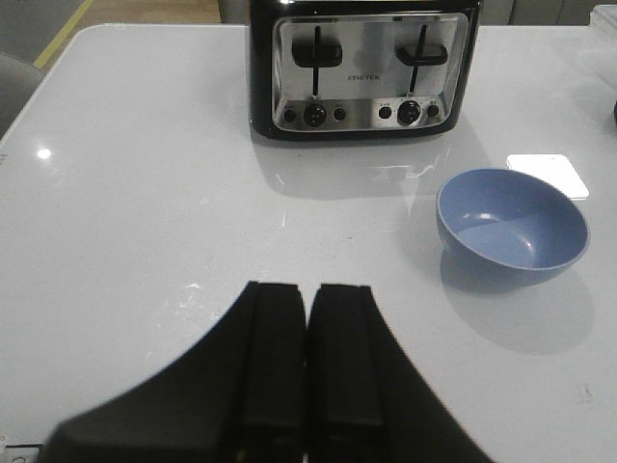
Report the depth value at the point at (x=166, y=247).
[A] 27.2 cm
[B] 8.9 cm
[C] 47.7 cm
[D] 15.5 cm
C
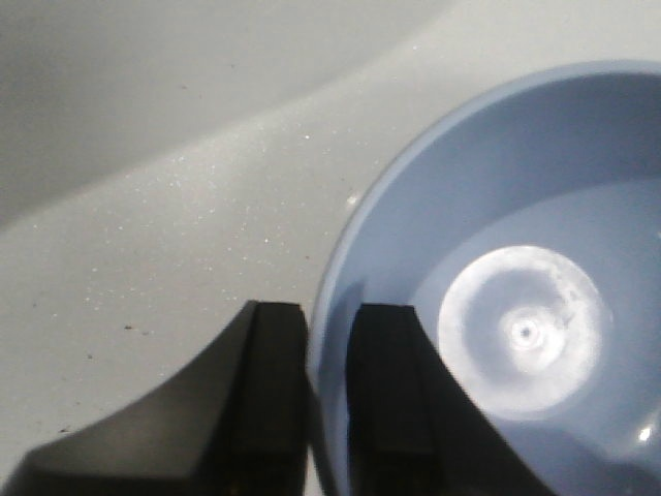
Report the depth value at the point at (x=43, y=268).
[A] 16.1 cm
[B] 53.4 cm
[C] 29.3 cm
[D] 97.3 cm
A
